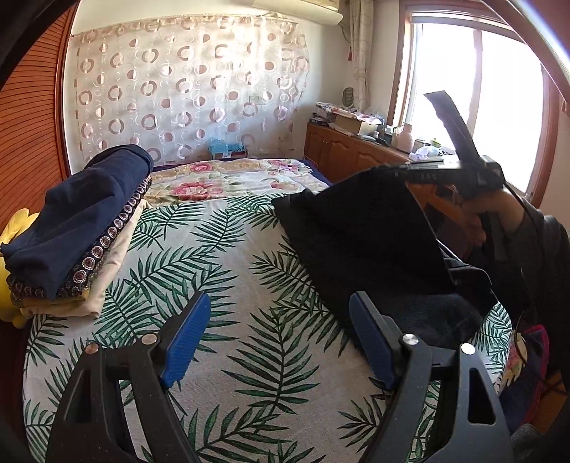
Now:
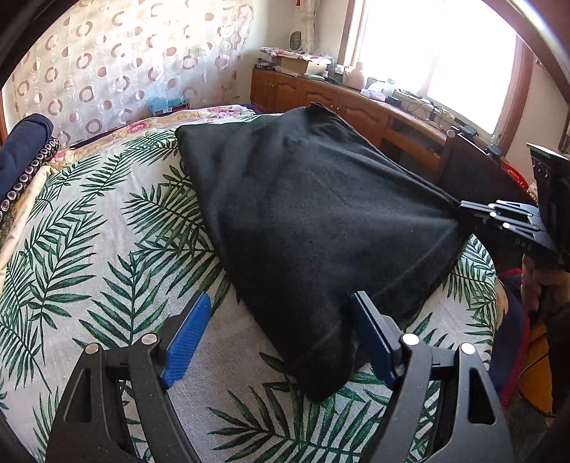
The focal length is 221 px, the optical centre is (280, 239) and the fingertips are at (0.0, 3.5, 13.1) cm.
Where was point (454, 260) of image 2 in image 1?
[480, 323]
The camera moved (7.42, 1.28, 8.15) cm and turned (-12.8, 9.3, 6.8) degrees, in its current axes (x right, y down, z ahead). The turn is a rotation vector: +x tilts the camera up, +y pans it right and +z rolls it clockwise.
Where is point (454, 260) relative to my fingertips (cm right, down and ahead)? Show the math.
Match in image 1: (480, 323)
Lens distortion: too large to triangulate
Depth ~ 16.8 cm
Right of the camera ~ 17.3 cm
Down from the camera ~ 2.1 cm
Offset = (right, down, depth) - fingertips = (17.3, 2.1, 16.8) - (0.0, 3.5, 13.1) = (17.3, -1.4, 3.7) cm
Is that point where the fingertips would close? no
